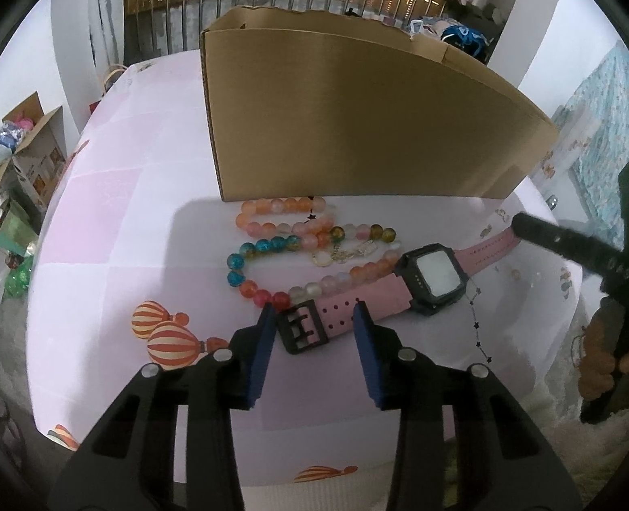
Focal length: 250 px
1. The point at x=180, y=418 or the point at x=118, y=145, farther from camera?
the point at x=118, y=145
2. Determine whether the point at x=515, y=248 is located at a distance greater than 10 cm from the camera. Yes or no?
yes
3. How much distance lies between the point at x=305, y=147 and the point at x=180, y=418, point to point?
16.5 cm
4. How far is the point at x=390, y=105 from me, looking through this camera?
10.9 cm
